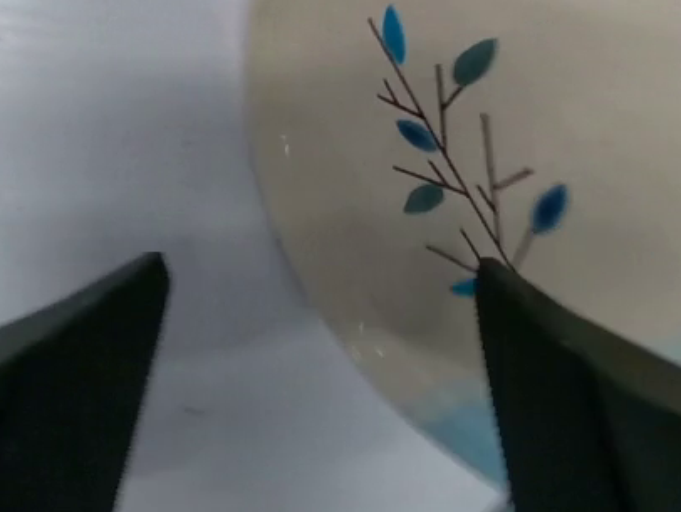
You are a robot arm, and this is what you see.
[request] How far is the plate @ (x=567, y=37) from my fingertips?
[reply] 0.126 meters.
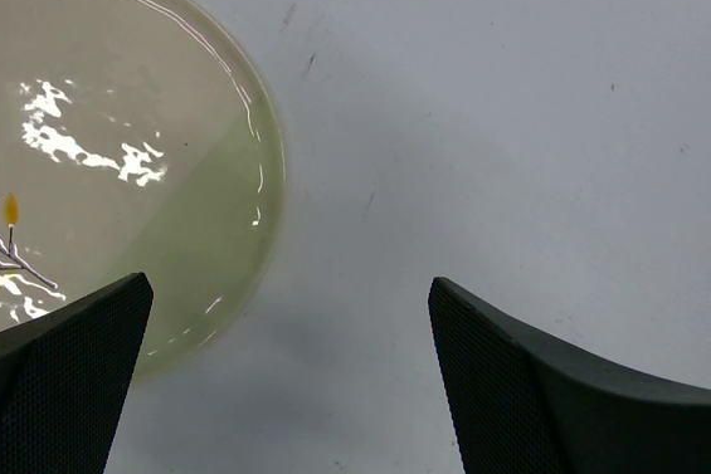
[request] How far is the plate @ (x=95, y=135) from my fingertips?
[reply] 0.149 meters.
